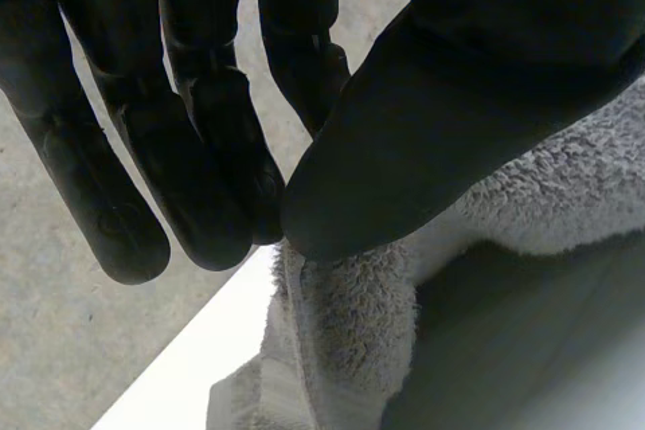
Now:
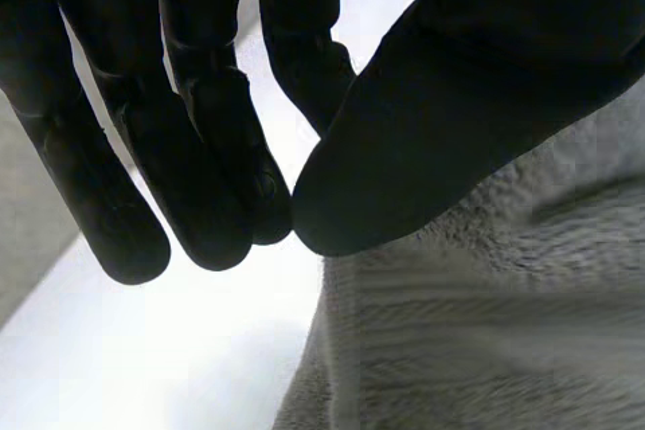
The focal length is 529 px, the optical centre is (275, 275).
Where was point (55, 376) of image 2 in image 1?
out of view
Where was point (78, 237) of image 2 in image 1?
[171, 342]
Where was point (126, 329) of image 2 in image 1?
[192, 429]
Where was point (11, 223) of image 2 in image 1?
[113, 327]
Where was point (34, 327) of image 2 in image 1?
[118, 424]
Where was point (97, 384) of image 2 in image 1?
out of view
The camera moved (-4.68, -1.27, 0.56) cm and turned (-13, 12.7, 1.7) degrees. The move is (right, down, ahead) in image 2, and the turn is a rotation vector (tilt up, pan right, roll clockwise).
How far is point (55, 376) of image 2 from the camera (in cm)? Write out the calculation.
In image 1: out of view, so can't triangulate
Estimated depth ≈ 47.1 cm
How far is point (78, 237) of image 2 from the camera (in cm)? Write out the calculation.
In image 1: (171, 342)
Lens distortion: small
Corrected for the turn = (171, 342) rotated by (13, -12.7, -1.7) degrees = (42, 227)
Shift in x = 42 − 78 = -36 px
Pixels from centre = 42 − 275 = -233 px
Depth = (focal length × move right − pixels from centre × move ahead) ÷ shift = (529 × (-4.68) − (-233) × 0.56) ÷ (-36) = (-2475.72 − (-130.48)) ÷ (-36) = -2345.24 ÷ (-36) = 65.1 cm
